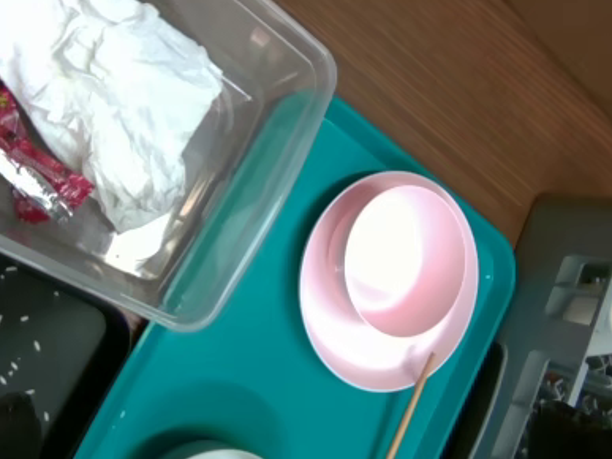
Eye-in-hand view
The distance between the lens and pixel (596,13) is 0.48 metres.
Of the two, pixel (585,206) and pixel (581,184), the farther is pixel (581,184).
Pixel (151,15) has a depth from the camera of 0.32 metres.
Comparing pixel (468,285) with pixel (190,98), the nearer to the camera is pixel (190,98).
As far as I can tell, pixel (313,204) is 0.42 metres from the camera.
Pixel (313,204) and pixel (151,15) sit about 0.19 metres from each other.
